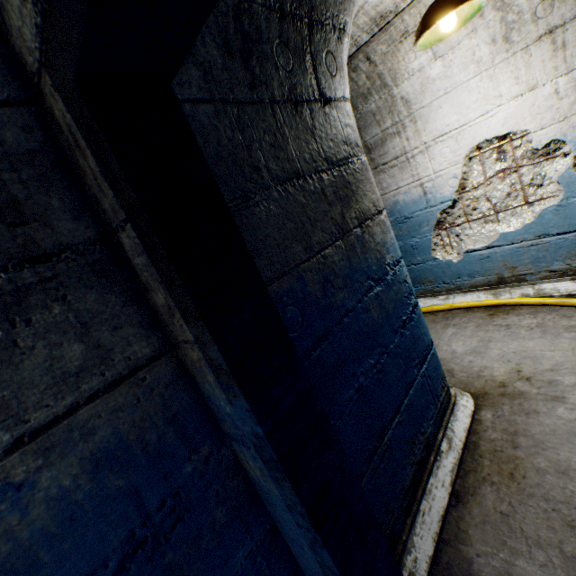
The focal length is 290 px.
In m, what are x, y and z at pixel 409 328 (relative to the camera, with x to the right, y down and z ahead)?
(0.76, 0.25, 1.80)

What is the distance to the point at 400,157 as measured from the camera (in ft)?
10.9

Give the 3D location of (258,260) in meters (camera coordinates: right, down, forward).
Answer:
(-0.11, -0.10, 1.07)

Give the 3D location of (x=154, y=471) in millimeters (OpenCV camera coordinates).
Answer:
(-344, 472, 742)

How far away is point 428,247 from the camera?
356 cm

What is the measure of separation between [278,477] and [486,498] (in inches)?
62.4

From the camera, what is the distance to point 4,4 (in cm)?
57

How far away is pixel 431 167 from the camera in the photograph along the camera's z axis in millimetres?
3170

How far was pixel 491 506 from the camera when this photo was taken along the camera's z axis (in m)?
1.52

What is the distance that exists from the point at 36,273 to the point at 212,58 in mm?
903

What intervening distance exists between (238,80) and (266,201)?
46 centimetres

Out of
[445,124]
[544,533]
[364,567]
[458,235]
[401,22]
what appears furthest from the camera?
[458,235]

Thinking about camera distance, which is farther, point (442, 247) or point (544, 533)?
point (442, 247)

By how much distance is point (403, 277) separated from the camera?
1.84 m

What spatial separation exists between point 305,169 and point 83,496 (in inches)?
52.7

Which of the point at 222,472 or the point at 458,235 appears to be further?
the point at 458,235

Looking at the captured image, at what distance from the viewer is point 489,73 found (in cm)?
256

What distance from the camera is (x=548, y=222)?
2760mm

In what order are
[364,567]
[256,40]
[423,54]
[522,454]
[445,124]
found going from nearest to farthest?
[364,567] < [256,40] < [522,454] < [423,54] < [445,124]

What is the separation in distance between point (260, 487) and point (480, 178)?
3.38 m

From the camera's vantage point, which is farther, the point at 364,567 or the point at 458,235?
the point at 458,235

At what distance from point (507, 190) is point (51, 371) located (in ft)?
12.0

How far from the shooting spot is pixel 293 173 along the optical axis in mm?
1274
